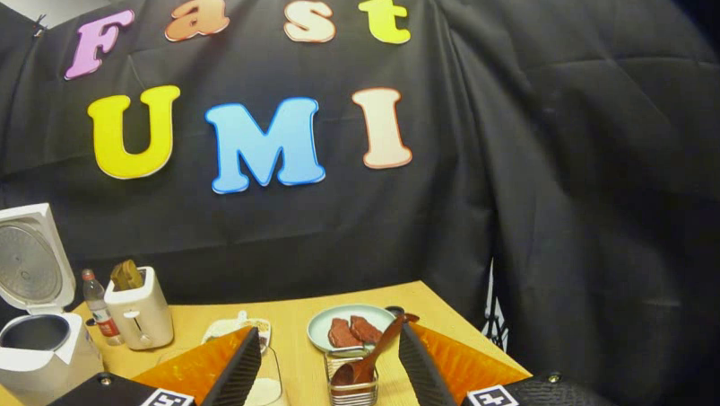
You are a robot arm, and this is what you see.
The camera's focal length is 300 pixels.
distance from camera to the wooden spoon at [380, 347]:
0.35 m
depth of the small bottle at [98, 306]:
0.38 m
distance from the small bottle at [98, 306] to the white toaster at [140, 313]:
0.12 m
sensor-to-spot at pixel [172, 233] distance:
0.71 m
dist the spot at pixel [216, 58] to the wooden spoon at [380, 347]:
0.95 m
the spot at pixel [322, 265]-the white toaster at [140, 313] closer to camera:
the white toaster at [140, 313]
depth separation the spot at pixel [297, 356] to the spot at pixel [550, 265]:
0.24 m
